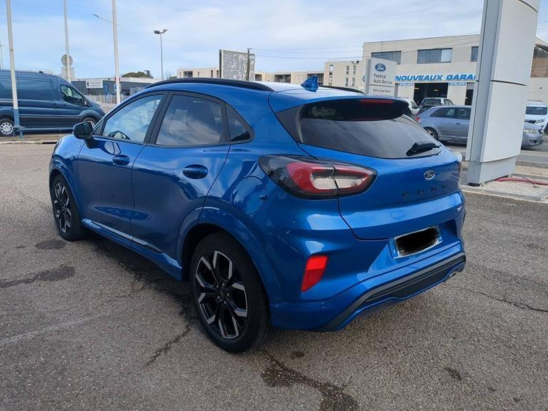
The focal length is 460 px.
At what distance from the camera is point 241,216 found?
258 cm

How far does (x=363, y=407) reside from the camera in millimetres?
2409

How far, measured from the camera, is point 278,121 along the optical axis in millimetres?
2691

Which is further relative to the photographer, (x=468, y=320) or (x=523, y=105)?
(x=523, y=105)

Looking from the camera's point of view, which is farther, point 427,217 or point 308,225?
point 427,217

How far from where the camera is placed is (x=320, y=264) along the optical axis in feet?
7.80

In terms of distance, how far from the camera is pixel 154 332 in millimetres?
3121

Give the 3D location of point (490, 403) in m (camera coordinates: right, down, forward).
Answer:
(1.16, 1.06, 2.45)

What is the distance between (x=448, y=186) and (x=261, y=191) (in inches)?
52.7

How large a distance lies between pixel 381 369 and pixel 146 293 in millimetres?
1980

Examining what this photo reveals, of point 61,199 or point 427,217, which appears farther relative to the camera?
point 61,199

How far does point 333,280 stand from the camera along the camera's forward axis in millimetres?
2426

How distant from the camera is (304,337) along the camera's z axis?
3.11 metres

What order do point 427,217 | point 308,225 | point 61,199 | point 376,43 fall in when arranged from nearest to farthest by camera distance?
point 308,225 < point 427,217 < point 61,199 < point 376,43

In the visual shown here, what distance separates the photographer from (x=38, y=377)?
2604mm

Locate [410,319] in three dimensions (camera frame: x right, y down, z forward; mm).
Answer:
(1004, 836, 3366)

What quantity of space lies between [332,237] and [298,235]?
180mm

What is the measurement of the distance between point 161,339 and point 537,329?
2.62 meters

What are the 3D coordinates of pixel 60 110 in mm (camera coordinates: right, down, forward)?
(-8116, -3609, 17495)

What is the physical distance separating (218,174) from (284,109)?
0.56 meters

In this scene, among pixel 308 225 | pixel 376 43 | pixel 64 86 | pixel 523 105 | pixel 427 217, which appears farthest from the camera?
pixel 376 43

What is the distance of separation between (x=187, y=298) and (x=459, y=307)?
215 centimetres

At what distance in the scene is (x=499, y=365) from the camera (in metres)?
2.80
